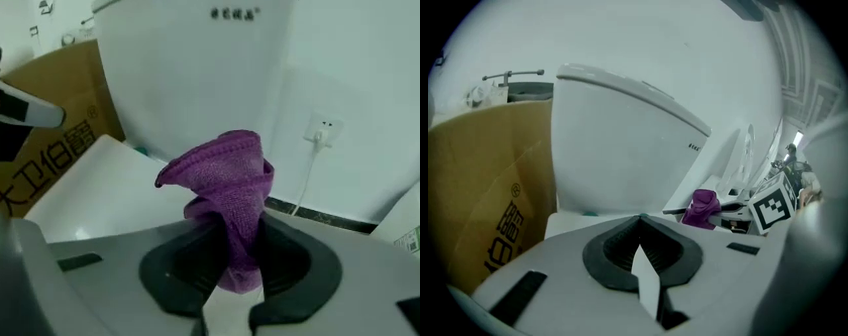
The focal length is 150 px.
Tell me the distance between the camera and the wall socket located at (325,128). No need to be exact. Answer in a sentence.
The distance between the lens and the wall socket located at (325,128) is 299 mm.
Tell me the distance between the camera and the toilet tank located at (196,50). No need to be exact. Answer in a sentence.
The distance between the lens and the toilet tank located at (196,50) is 142 mm.
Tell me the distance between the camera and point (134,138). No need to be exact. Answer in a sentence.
The distance between the lens and point (134,138) is 361 mm.
